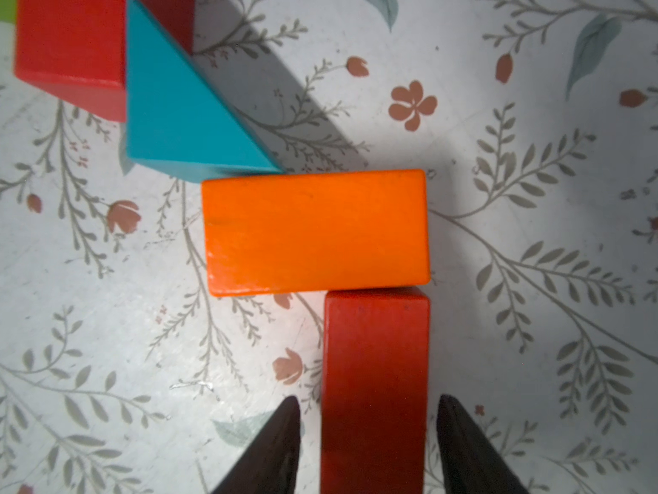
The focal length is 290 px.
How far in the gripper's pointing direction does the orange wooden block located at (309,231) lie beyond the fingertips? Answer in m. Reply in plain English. 0.008 m ahead.
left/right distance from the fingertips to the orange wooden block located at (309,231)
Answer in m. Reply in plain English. I'd say 0.017 m left.
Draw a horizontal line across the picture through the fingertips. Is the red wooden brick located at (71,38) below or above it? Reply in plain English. In the picture, the red wooden brick located at (71,38) is above the fingertips.
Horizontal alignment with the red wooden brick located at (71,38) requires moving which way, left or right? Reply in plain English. Left, that's it.
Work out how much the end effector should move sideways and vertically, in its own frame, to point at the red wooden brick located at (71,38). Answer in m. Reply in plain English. You'd move 0.078 m left and 0.101 m up.
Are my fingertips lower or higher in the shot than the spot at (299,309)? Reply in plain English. The fingertips are lower in the shot.
